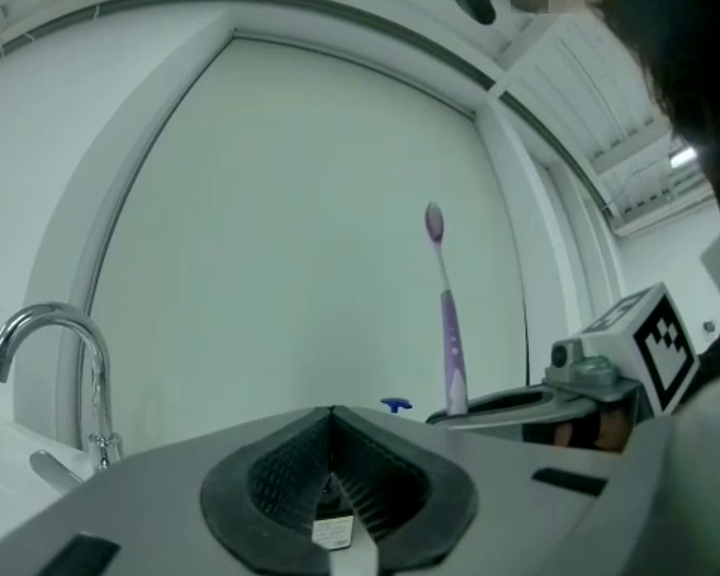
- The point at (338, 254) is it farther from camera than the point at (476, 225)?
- no
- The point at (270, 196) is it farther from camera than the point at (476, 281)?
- no
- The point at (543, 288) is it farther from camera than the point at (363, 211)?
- yes
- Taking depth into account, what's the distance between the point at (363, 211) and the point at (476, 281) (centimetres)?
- 50.4 cm
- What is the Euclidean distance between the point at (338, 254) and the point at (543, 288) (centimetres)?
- 94.2 cm
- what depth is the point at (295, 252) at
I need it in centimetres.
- 56.2 cm
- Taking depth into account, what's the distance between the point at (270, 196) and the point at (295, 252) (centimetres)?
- 18.3 cm
